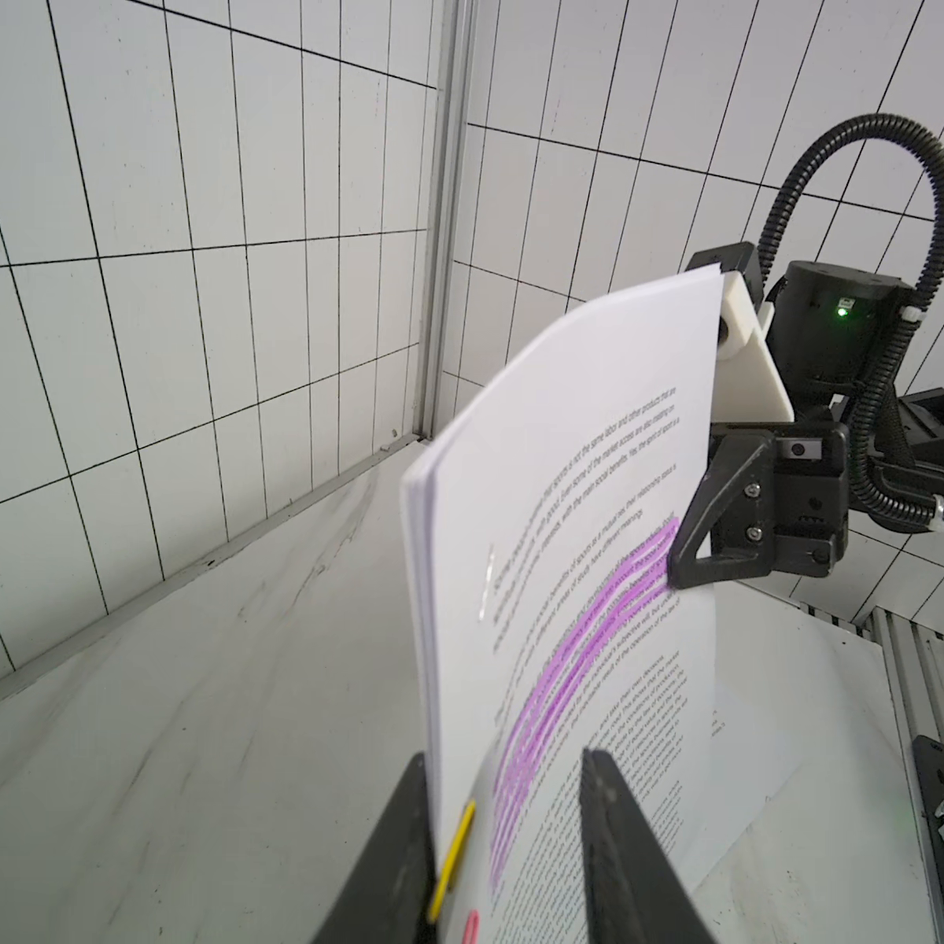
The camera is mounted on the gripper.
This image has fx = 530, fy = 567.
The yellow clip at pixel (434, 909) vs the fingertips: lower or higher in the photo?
lower
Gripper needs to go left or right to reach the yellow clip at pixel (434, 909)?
left
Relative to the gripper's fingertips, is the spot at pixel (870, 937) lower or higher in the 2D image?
lower
